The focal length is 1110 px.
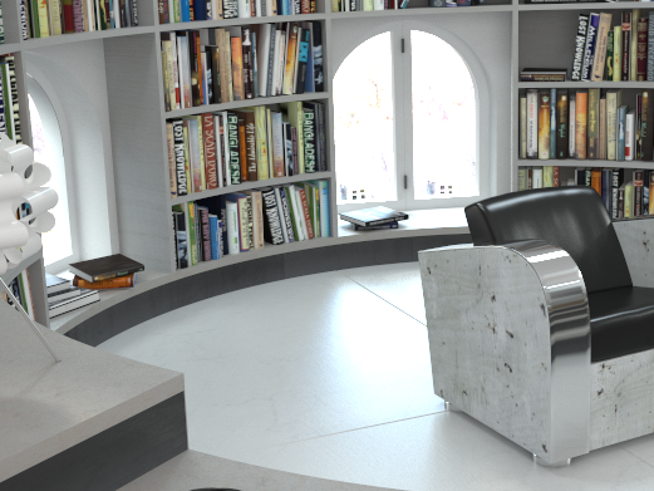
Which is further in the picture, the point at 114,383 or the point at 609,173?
the point at 609,173

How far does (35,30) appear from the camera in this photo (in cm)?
421

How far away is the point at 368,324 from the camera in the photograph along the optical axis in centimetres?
479

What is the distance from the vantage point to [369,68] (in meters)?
31.9

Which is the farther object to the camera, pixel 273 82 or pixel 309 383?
pixel 273 82

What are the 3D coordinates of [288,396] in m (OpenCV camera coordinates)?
(-0.14, 0.54, 4.04)

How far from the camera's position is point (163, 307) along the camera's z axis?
5029 mm

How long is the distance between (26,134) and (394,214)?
7.41ft

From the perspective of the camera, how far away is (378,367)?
169 inches

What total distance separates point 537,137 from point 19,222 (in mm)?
3979

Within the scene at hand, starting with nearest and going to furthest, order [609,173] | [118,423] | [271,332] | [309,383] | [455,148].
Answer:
1. [118,423]
2. [309,383]
3. [271,332]
4. [609,173]
5. [455,148]

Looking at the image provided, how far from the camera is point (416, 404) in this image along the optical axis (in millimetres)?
3921

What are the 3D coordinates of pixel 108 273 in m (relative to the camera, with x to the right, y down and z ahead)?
(-0.94, 0.12, 4.78)

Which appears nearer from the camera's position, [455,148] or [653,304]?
[653,304]

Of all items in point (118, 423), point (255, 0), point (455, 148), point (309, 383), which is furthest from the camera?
point (455, 148)

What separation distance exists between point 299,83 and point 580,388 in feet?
8.21

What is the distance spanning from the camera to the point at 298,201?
550cm

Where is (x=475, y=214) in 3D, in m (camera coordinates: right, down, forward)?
(0.51, -0.11, 3.83)

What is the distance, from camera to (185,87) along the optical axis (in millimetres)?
4975

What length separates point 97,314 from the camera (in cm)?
463

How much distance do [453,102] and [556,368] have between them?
29.9 meters

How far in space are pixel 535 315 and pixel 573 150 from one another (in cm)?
244

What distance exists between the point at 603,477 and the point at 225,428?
1248 millimetres
